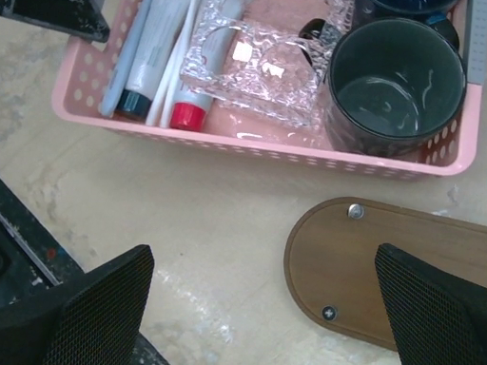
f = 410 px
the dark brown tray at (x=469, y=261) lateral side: right
